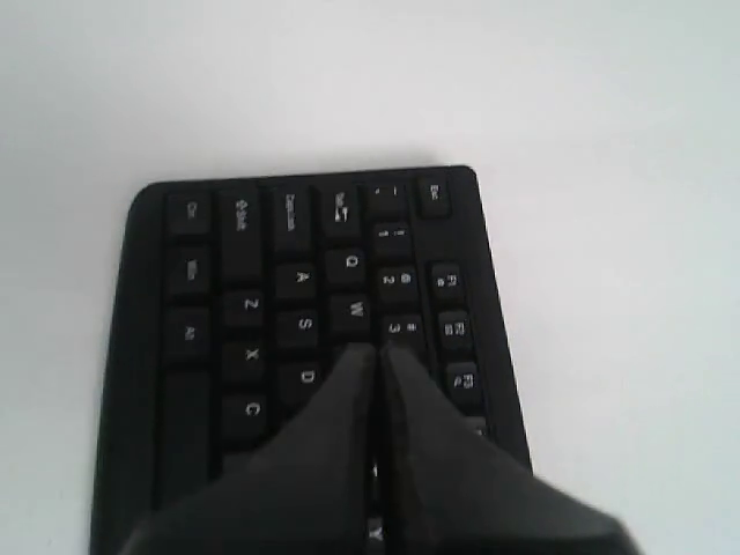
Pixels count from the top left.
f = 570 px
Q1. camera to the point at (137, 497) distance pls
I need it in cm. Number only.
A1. 18.5

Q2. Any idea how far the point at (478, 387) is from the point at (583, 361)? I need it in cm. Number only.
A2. 5.6

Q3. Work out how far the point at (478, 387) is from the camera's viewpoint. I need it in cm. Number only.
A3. 19.9

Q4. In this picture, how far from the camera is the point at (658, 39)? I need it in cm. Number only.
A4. 29.2

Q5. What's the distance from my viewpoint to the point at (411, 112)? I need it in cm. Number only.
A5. 26.5

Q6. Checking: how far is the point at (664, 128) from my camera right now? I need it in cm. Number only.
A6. 27.2

